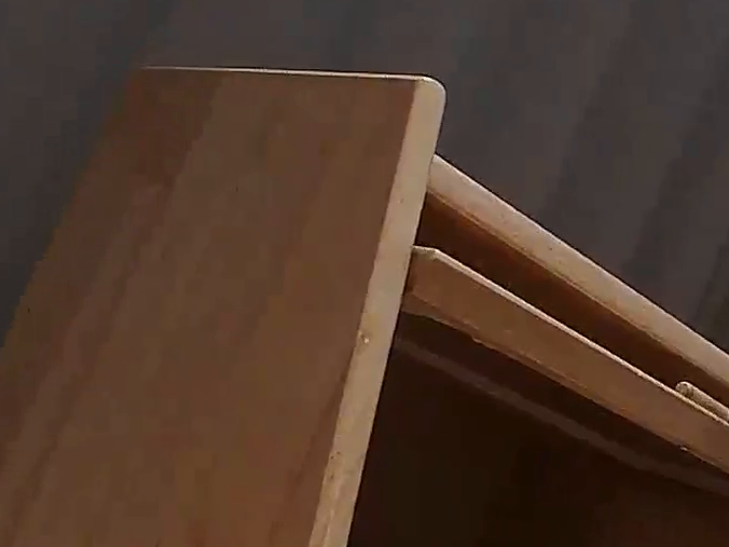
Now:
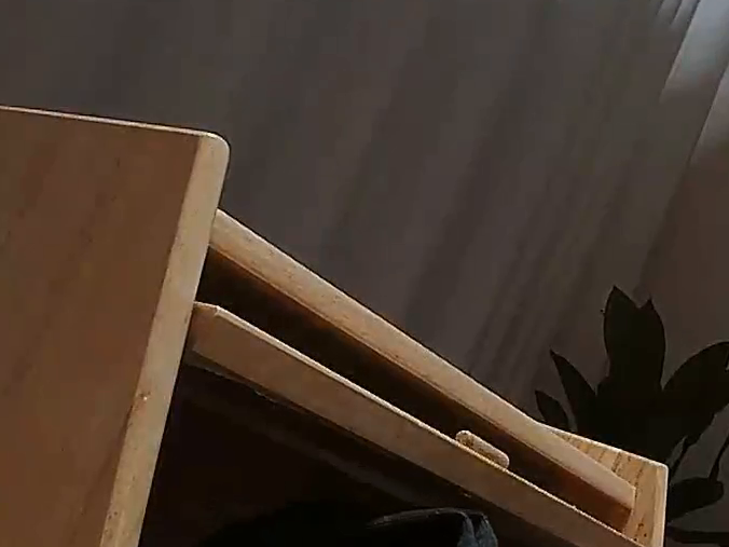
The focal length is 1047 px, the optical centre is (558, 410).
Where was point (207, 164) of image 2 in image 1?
[423, 109]
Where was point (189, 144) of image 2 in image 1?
[406, 89]
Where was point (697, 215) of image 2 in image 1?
out of view
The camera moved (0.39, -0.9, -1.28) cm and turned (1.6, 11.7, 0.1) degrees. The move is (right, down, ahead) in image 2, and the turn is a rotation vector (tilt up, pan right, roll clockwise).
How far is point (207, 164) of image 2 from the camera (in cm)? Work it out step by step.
In image 1: (423, 109)
Lens distortion: small
Corrected for the turn = (423, 109) rotated by (-1.6, -11.7, -0.1) degrees = (198, 127)
Disparity in y = 127 - 164 = -37 px
Pixels from centre = 127 - 410 = -283 px
Depth = (focal length * move down - pixels from centre * move ahead) / disparity = (1047 * (-0.9) - (-283) * (-1.28)) / (-37) = (-942.3 - 362.24) / (-37) = -1304.54 / (-37) = 35.3 cm
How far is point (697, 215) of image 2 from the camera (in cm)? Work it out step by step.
In image 1: out of view, so can't triangulate
Depth ≈ 224.9 cm
